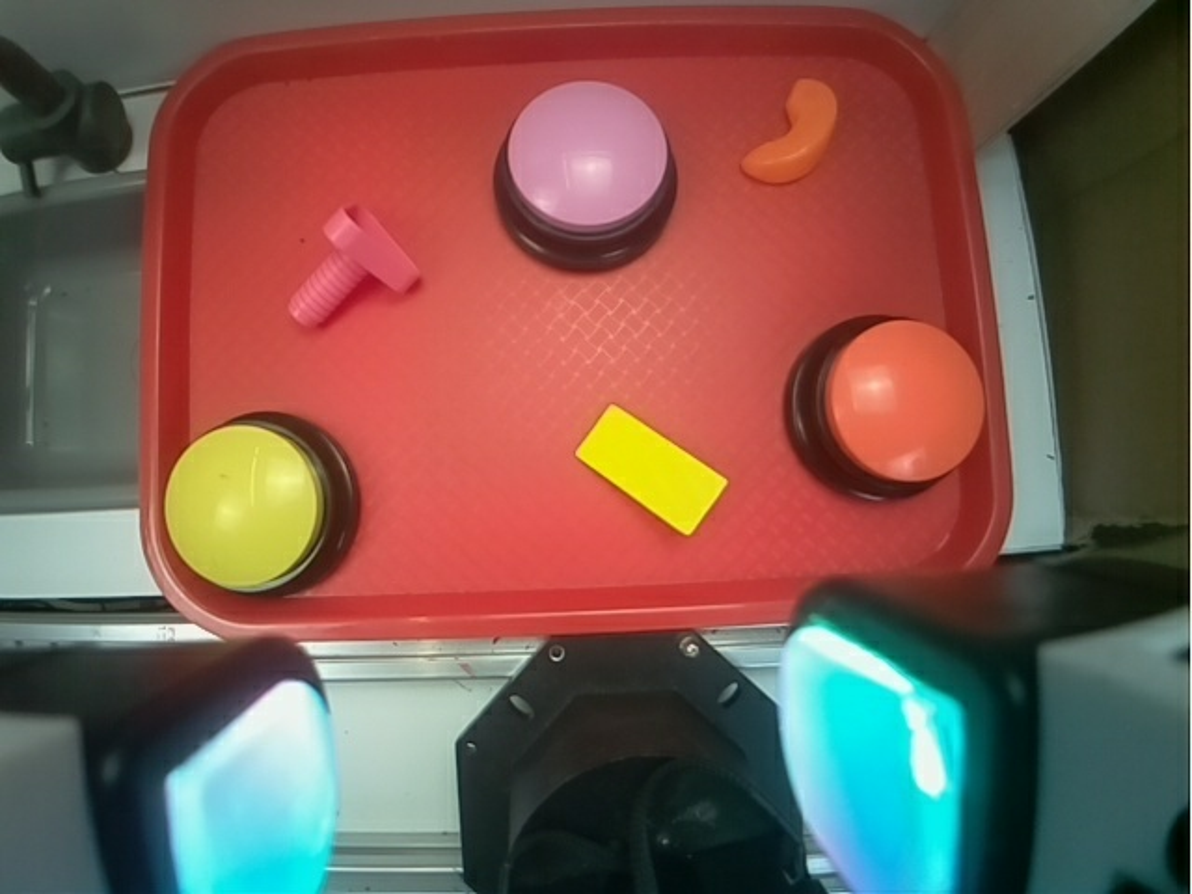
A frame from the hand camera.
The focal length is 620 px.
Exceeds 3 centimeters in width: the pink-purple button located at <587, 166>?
Yes.
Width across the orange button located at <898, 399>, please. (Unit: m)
0.068 meters.
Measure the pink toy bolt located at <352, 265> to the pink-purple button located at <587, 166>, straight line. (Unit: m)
0.112 meters.
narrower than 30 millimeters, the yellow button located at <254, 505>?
No.
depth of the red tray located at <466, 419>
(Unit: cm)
29.1 centimeters.
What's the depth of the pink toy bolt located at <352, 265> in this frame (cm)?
27.3 centimeters.
